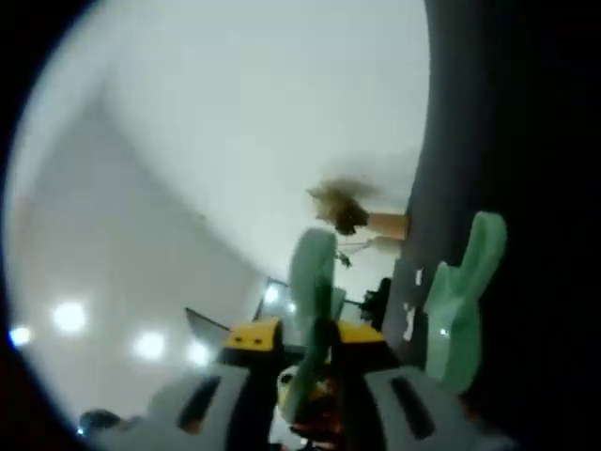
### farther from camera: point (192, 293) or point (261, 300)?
point (261, 300)

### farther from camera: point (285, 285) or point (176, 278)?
point (285, 285)

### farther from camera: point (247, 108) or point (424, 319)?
point (247, 108)

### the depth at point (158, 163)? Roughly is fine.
0.9 metres

